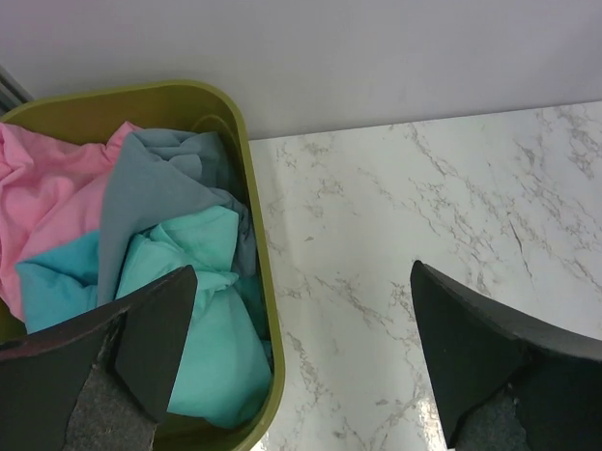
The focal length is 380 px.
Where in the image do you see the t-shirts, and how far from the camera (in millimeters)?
[156, 207], 299 millimeters

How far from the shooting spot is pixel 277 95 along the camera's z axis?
50.7cm

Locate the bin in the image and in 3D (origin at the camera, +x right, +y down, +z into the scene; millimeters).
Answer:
(258,236), at (-40, 10, 358)

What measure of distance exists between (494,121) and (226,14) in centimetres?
45.3

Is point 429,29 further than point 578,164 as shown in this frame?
No

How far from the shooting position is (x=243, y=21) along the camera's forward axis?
39.3cm

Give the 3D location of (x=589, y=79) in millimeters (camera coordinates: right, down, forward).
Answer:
(444, -224, 572)

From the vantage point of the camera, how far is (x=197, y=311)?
1.107 feet

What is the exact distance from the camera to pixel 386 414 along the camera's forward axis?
0.46m

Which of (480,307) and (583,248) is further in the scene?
(583,248)

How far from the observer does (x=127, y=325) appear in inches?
3.67

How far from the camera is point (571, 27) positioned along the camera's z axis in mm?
465

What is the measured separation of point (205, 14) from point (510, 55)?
1.290ft

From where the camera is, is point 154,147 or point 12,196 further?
point 12,196

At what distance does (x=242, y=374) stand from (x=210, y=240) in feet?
0.42

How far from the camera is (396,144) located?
59.1cm

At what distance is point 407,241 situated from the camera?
53.4 centimetres

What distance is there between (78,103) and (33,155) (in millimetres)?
74

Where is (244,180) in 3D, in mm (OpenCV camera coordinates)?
(-63, -51, 425)
